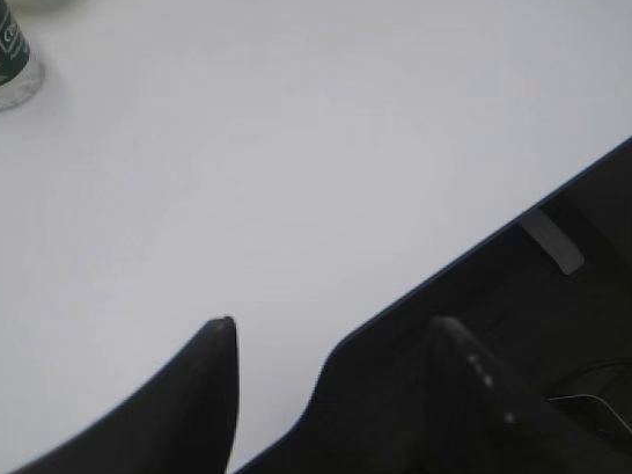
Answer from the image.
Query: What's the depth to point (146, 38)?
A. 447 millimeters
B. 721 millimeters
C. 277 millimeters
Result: A
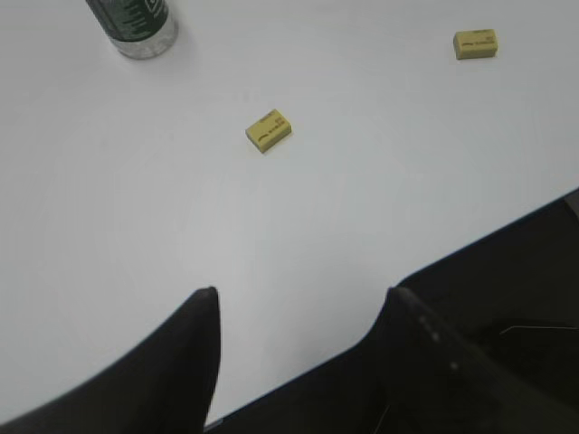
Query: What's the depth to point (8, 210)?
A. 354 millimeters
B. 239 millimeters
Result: A
